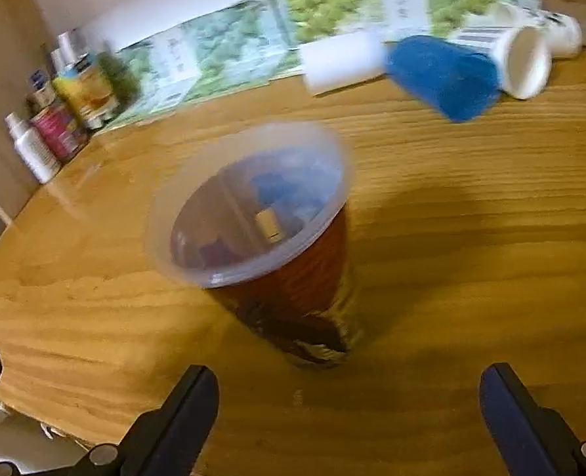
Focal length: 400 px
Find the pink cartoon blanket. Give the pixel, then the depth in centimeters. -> Not in this picture
how far is it the wooden table at <541, 257> to the surface at <583, 334>
Round it. -> 6cm
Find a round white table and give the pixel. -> No round white table in this image
24cm — is the surface at <54, 136> closer than that to the camera? Yes or no? -> No
Measure the straight-line distance from the surface at <502, 60> to the surface at <57, 312>. Round it. -> 46cm
